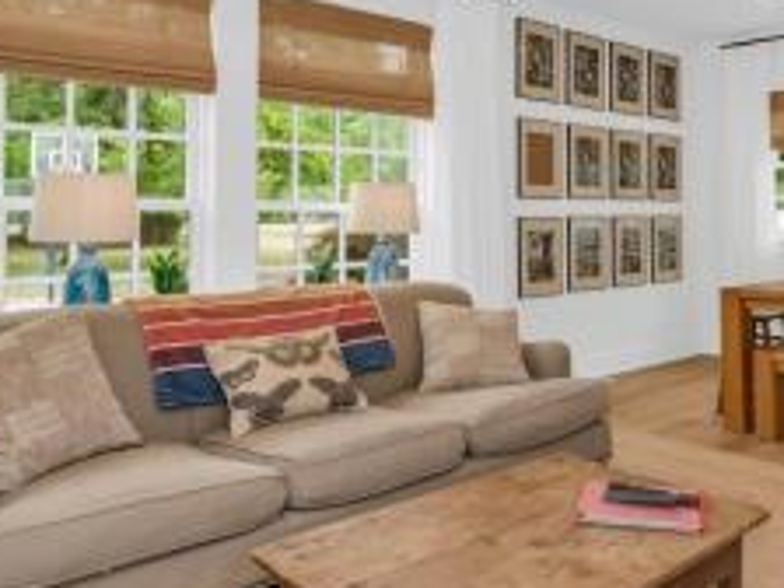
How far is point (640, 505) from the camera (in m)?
2.117
